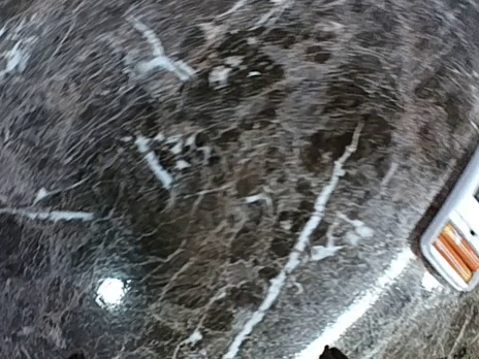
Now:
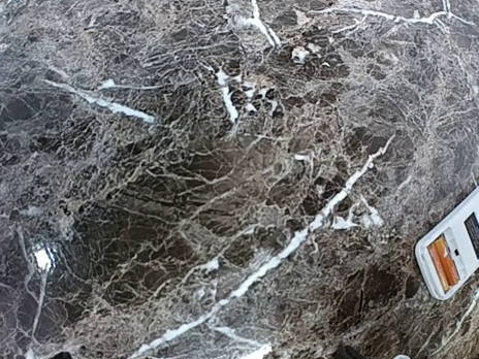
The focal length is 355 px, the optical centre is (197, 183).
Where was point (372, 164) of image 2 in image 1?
[342, 171]
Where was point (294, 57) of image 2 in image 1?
[213, 83]
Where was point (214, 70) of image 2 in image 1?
[132, 139]
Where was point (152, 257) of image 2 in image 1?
[137, 345]
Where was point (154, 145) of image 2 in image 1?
[101, 241]
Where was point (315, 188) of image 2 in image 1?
[280, 225]
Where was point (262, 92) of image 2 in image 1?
[190, 141]
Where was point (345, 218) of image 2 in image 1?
[325, 244]
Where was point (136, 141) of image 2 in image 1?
[85, 243]
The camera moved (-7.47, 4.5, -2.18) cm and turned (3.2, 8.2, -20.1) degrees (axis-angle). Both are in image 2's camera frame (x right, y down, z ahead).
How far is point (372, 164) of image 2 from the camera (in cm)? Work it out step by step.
In image 1: (342, 171)
Lens distortion: too large to triangulate
Estimated depth ≈ 24.4 cm
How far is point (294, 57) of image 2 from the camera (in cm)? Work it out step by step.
In image 1: (213, 83)
Lens distortion: too large to triangulate
Estimated depth ≈ 25.1 cm
